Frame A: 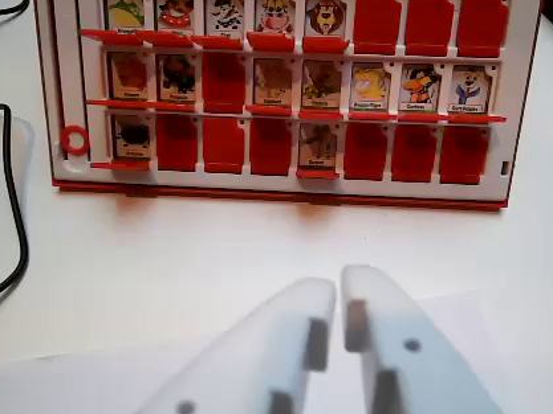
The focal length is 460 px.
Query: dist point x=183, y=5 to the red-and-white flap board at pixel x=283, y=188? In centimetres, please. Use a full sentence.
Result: Point x=183, y=5 and the red-and-white flap board at pixel x=283, y=188 sit about 12.7 centimetres from each other.
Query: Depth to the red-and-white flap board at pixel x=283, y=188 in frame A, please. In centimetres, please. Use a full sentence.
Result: The distance from the camera to the red-and-white flap board at pixel x=283, y=188 in frame A is 31.1 centimetres.
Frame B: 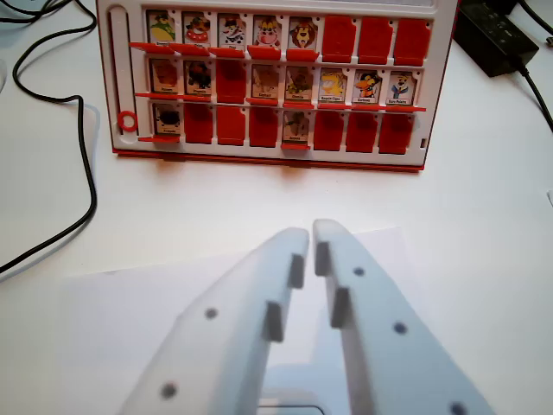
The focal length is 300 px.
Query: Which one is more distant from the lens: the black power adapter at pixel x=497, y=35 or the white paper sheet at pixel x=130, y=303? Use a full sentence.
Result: Out of the black power adapter at pixel x=497, y=35 and the white paper sheet at pixel x=130, y=303, the one further from the camera is the black power adapter.
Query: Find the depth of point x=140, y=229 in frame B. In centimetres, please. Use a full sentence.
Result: The depth of point x=140, y=229 in frame B is 27.0 centimetres.
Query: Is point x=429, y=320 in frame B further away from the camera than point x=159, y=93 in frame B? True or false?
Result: false
